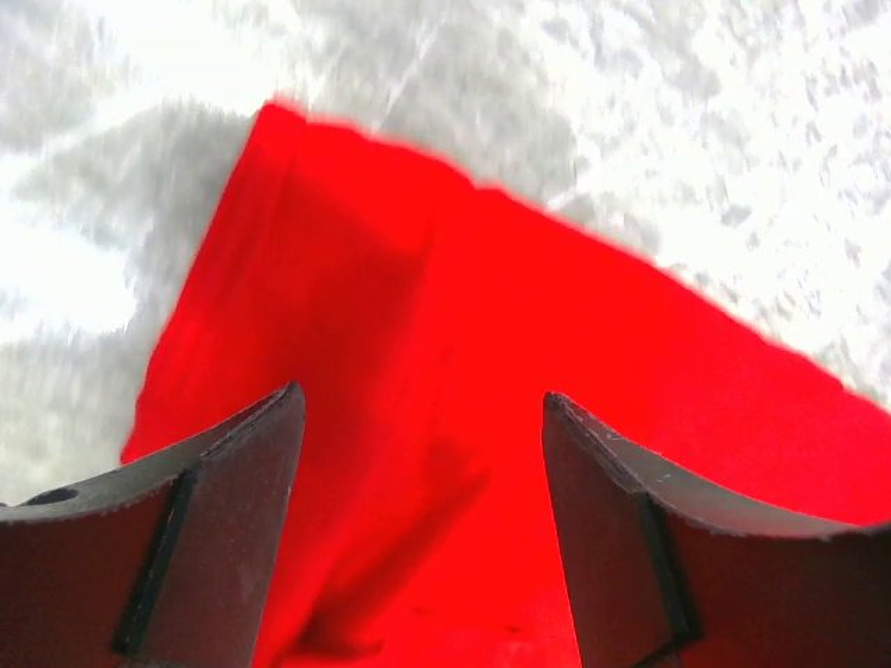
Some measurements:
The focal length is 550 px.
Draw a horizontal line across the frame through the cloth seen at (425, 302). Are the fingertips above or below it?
Below.
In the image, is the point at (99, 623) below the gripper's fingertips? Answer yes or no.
Yes.
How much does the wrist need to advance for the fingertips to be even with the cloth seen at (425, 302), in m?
0.06 m.
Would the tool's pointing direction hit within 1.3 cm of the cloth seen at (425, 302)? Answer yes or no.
No.
